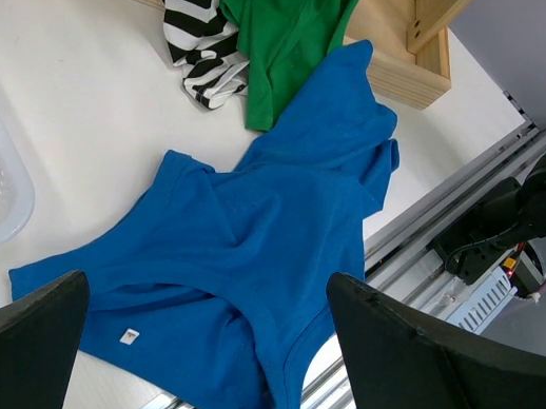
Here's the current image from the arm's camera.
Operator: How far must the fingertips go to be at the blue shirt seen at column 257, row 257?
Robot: 26.4 centimetres.
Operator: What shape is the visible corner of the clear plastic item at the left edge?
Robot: Rounded
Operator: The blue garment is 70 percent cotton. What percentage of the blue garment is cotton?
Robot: 70 percent
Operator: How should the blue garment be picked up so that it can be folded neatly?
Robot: Grip two corners and lift gently
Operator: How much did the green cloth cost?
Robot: Can't tell from the photo
